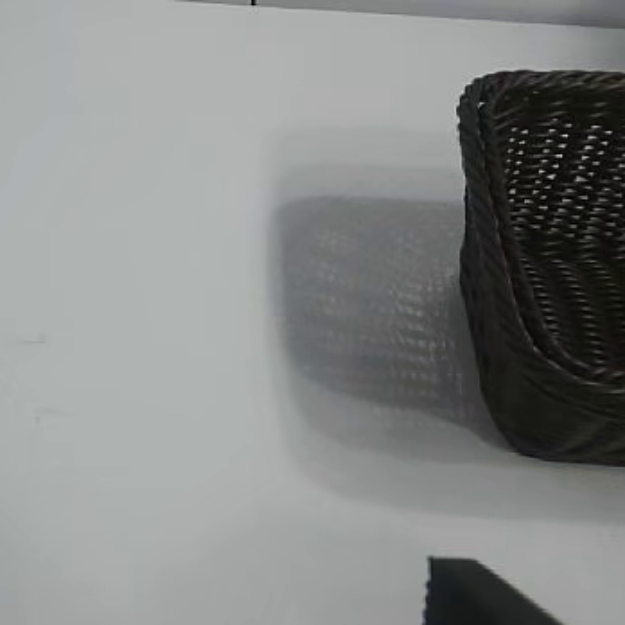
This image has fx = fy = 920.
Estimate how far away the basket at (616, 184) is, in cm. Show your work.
Real span ≈ 19.3 cm
Edge pixels: (610, 74), (610, 464)
Span in pixels = 464 − 74 = 390 px
Depth = focal length × real span ÷ span in pixels = 920 × 19.3 ÷ 390 = 45.5 cm
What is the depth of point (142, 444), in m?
0.425
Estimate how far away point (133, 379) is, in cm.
44.7
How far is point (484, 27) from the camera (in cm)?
66.5
